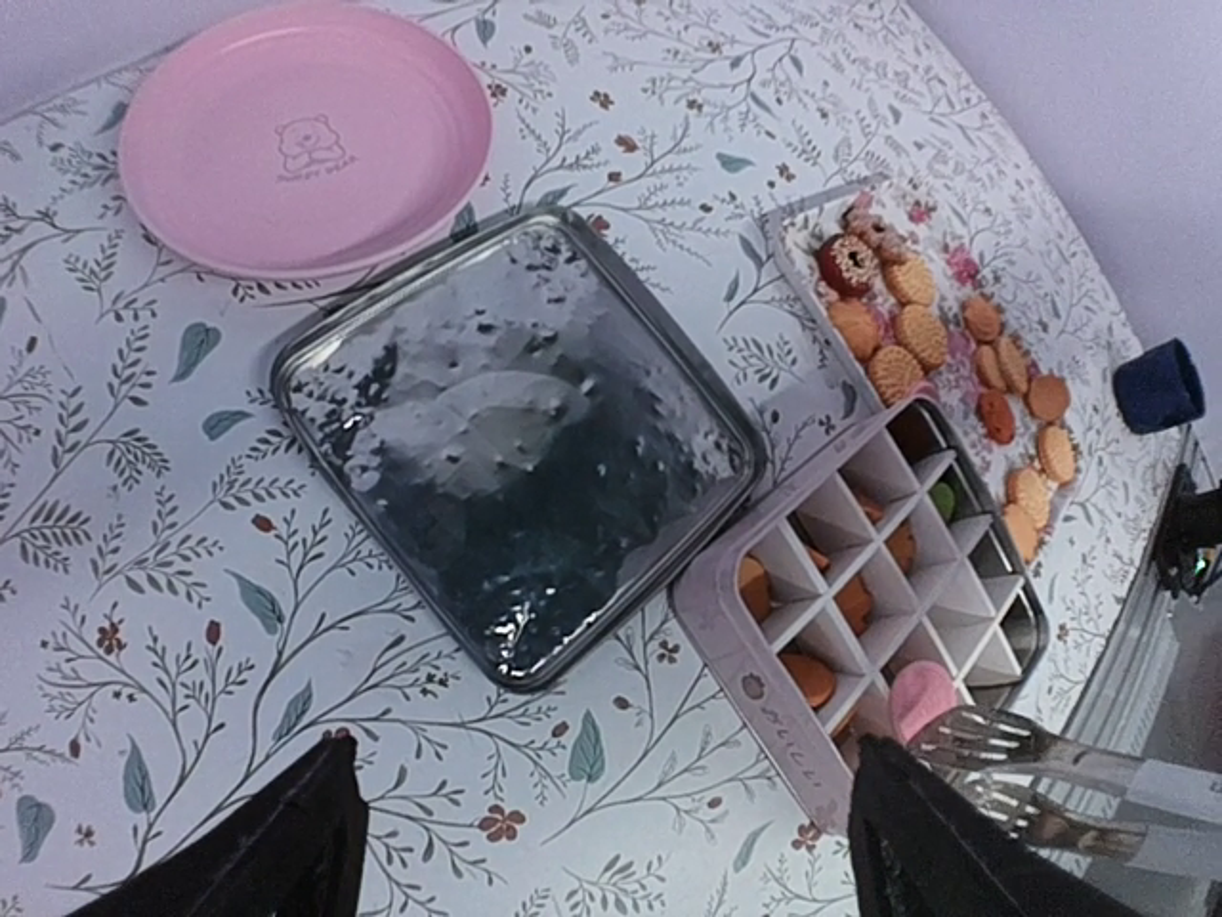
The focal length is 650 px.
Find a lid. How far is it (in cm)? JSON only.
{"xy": [506, 409], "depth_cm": 29.7}
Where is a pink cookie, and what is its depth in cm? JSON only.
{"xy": [923, 696], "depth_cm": 27.2}
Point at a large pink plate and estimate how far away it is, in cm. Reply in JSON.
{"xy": [312, 138], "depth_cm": 29.7}
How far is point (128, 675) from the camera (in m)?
0.205
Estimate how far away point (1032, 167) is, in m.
0.641
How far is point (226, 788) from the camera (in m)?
0.207
